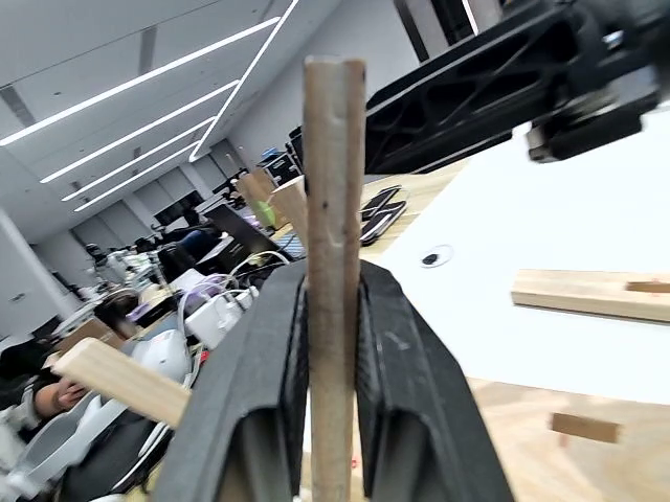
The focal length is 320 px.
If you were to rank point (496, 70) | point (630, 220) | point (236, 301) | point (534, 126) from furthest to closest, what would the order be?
1. point (236, 301)
2. point (630, 220)
3. point (534, 126)
4. point (496, 70)

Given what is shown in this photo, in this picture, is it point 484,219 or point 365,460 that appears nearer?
point 365,460

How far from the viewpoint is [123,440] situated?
1.691ft

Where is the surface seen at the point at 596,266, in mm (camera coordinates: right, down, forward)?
(265, 7, 320)

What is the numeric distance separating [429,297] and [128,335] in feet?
4.149

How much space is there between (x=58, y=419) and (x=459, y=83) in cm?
79.0

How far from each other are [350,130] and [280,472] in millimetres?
66

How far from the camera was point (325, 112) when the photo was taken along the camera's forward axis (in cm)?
6.4

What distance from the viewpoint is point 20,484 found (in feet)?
1.461

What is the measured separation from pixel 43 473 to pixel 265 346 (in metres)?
0.635

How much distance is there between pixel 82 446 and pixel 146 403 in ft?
1.468

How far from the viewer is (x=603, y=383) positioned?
23.2 cm

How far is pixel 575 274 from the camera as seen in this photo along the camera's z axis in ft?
0.984

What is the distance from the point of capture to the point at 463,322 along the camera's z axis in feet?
1.161

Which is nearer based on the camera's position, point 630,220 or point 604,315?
point 604,315

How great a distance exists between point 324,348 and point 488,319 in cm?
31.2

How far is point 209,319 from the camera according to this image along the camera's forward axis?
0.589 m

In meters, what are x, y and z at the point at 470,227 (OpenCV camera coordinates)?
(0.224, -0.053, 0.516)

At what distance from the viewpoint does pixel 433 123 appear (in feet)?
0.358

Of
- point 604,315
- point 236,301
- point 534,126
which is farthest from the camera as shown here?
point 236,301

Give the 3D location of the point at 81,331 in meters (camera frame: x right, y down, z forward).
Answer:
(-0.886, 0.252, 1.118)

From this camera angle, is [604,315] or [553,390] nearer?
[553,390]

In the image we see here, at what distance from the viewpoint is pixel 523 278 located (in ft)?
1.088
